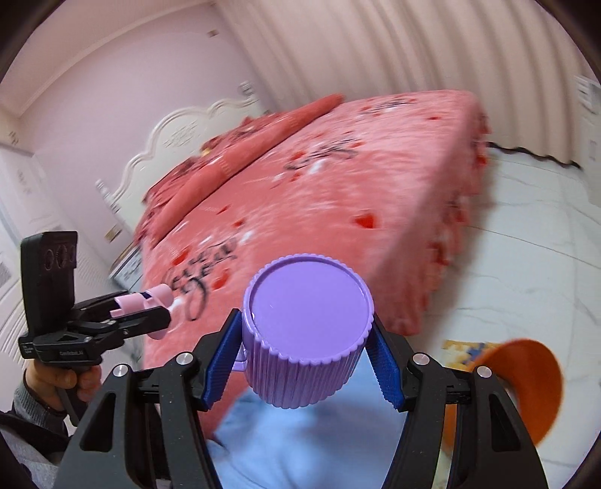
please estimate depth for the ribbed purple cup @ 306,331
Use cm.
8.3
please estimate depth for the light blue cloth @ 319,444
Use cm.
16.5
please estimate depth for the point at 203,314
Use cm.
38.9
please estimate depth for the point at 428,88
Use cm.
108.0
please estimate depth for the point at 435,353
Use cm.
59.8
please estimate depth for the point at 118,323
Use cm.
12.6
